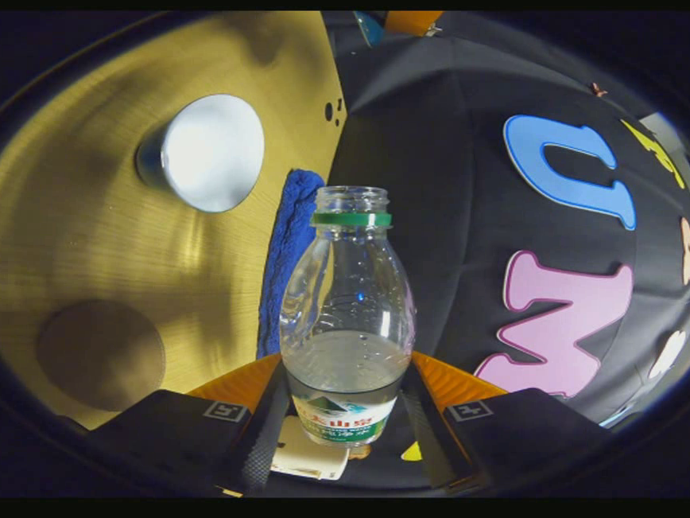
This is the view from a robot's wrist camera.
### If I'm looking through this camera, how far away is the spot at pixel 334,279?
Maybe 99mm.

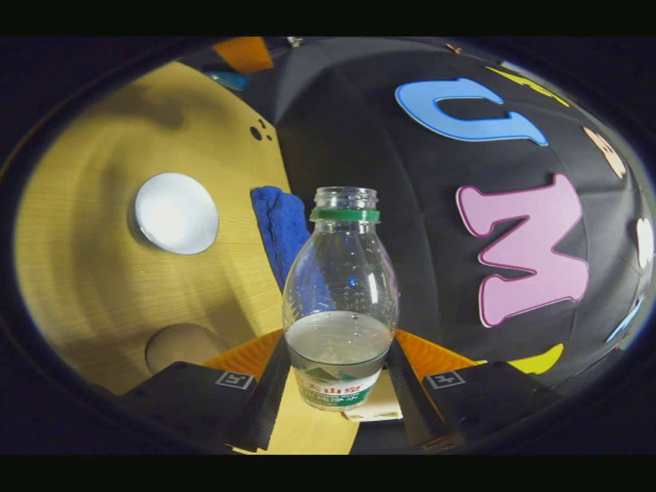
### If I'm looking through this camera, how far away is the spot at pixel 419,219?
Maybe 394mm.

